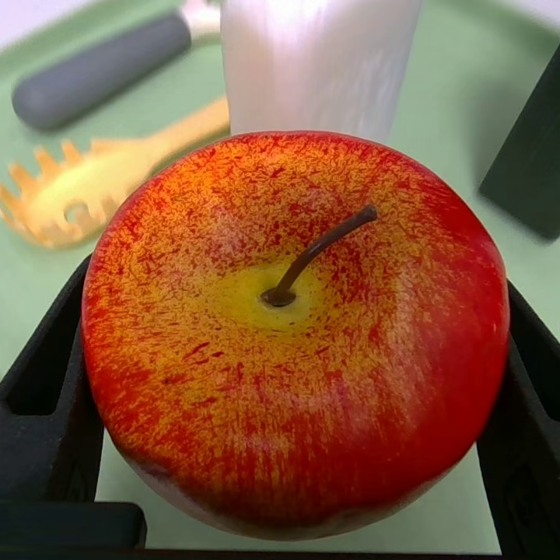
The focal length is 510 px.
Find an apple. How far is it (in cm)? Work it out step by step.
Pixel: (295, 334)
Opposite edges: (84, 334), (506, 334)
Span in pixels = 506 - 84 = 422 px
Physical span ≈ 6.9 cm
Distance = focal length × physical span / span in pixels = 510 × 6.9 / 422 = 8.3 cm
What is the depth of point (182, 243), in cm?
9.0
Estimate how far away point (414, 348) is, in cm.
7.6
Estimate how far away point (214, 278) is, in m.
0.087
